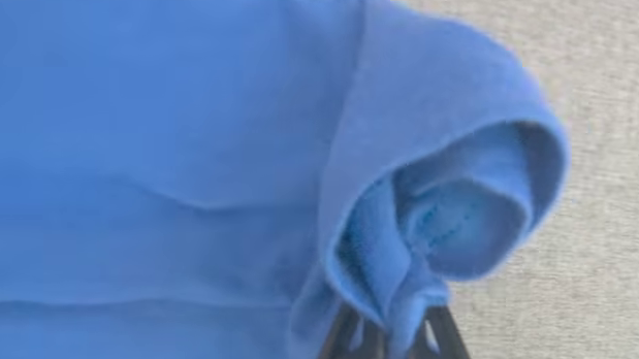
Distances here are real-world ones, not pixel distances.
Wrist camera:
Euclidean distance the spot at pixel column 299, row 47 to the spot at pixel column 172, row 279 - 7.8 cm
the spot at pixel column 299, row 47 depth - 15.3 cm
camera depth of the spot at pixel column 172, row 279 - 15.7 cm
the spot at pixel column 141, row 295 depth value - 15.8 cm
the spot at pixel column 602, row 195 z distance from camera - 18.9 cm
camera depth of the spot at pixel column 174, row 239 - 15.6 cm
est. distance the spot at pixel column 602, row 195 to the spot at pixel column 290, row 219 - 12.4 cm
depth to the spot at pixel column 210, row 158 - 15.1 cm
